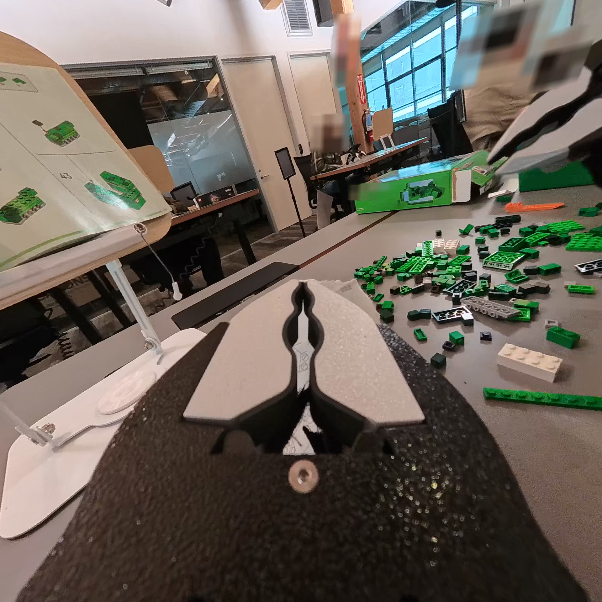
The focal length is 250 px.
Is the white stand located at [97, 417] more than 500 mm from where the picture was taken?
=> Nope
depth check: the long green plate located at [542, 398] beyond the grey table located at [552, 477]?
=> Yep
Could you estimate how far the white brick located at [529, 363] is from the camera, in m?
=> 0.180 m
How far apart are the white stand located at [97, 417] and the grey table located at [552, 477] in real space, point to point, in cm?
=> 37.5 cm
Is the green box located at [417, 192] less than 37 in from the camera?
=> Yep
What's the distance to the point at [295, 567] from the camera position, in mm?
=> 39 mm
